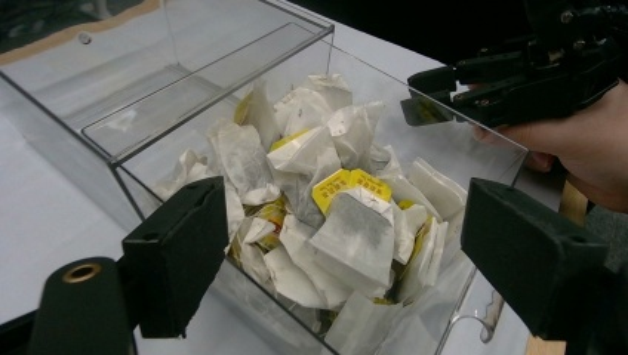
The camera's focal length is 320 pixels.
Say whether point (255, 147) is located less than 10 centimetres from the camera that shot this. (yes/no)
no
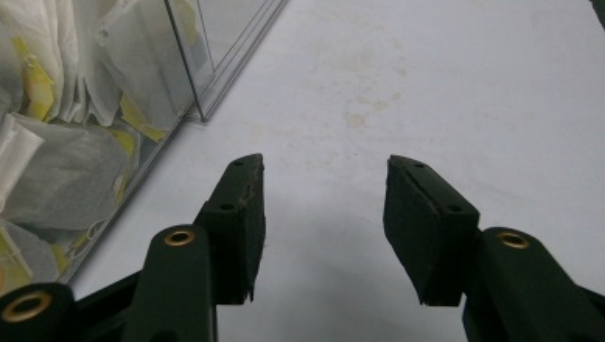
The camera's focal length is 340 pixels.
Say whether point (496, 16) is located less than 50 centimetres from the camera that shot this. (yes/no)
yes
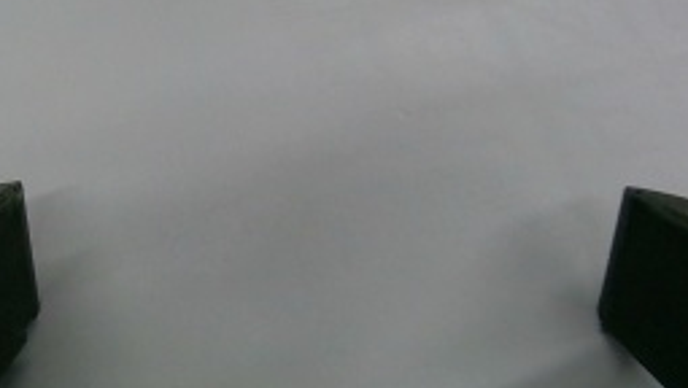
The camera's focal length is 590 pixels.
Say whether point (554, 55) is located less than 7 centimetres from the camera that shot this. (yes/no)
no
